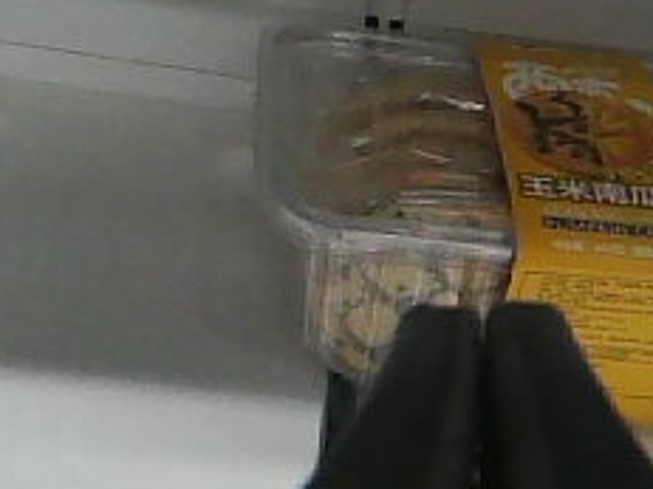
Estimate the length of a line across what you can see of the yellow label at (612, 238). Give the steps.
Actual size: about 15.3 cm
Edge pixels: (586, 52), (638, 421)
Apparent size = sqrt((638 - 586)^2 + (421 - 52)^2) = 373 px
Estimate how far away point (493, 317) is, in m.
0.113
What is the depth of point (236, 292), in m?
0.556
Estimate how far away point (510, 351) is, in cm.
10.5
